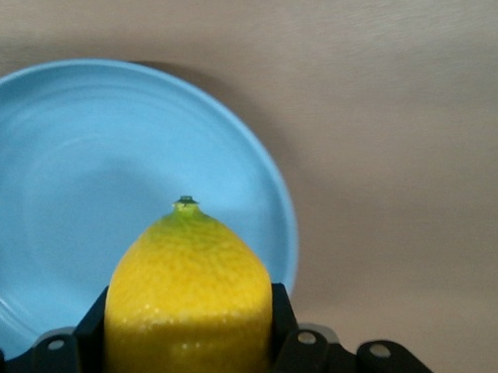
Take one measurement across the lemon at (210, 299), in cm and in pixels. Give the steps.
Real size ≈ 5.5 cm
Edge pixels: (106, 299), (271, 299)
Size in pixels = 271 - 106 = 165 px
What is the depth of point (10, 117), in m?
0.191
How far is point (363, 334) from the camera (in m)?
0.242
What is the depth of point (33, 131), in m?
0.197
